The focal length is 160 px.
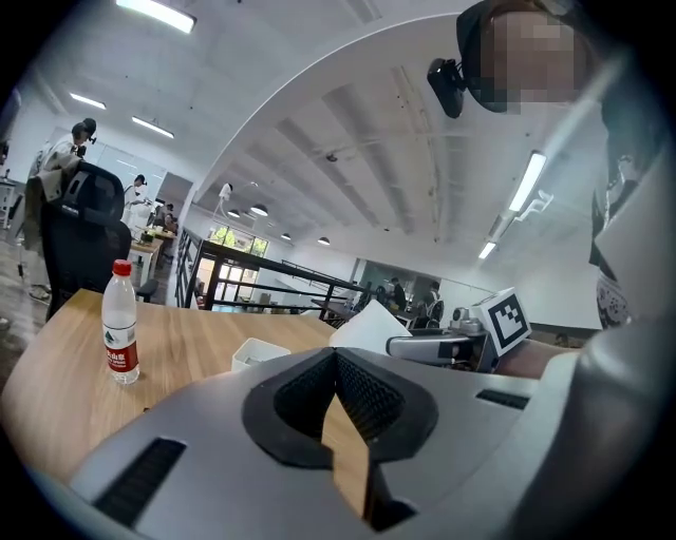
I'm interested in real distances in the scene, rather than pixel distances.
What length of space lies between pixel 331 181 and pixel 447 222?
333.8cm

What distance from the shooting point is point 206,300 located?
94.6 centimetres

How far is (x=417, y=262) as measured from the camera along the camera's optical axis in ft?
16.10

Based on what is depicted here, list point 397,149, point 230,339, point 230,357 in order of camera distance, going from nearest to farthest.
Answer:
point 230,357, point 230,339, point 397,149

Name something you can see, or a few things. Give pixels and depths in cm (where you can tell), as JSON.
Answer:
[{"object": "white square holder", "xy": [259, 353], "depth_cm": 34.5}, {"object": "tissue pack", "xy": [370, 327], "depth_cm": 20.4}, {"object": "plastic water bottle", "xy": [121, 334]}]

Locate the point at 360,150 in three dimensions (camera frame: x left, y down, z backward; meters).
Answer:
(-0.442, -2.162, -2.442)

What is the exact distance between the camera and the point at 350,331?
0.680 ft

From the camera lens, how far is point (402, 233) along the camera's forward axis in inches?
206.98

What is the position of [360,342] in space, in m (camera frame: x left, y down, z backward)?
(-0.032, 0.092, -0.194)

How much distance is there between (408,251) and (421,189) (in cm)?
237.1

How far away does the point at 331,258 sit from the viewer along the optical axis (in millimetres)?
5605

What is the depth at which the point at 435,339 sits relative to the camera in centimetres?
15.9

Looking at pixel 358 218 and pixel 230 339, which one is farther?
pixel 358 218

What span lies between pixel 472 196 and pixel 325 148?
127.06 inches

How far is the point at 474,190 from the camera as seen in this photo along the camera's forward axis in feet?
7.58

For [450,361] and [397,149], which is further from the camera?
[397,149]

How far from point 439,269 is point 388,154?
3.79 metres

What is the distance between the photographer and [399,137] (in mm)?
2040
